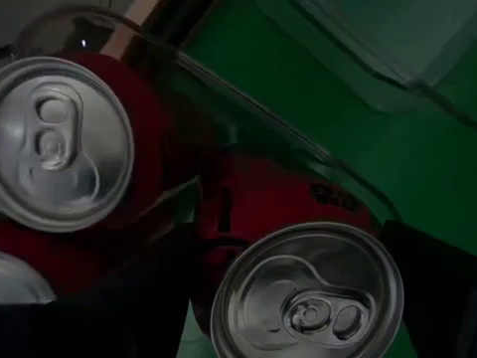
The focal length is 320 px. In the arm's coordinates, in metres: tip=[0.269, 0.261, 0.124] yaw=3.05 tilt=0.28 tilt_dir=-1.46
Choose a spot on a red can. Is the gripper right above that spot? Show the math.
Red can: at (262, 199)
Going straight down, the gripper lands at: (282, 238)
Gap right in the image ≈ -0.006 m
Gap up in the image ≈ 0.015 m
Image right, in the arm's axes = (cos(yaw), sin(yaw)) = (cos(3.05), sin(3.05)) = (-0.996, 0.091)
Image up, in the arm's axes = (-sin(yaw), cos(yaw)) = (-0.091, -0.996)
Move = gap right × image right + gap up × image up = -0.006 × (-0.996, 0.091) + 0.015 × (-0.091, -0.996) = (0.005, -0.015) m
New position = tip + move = (0.269, 0.261) + (0.005, -0.015) = (0.274, 0.246) m
Distance to move = √(0.005² + (-0.015)²) = 0.016 m
Lined up (within 0.02 m)? 0.016 < 0.02, so yes
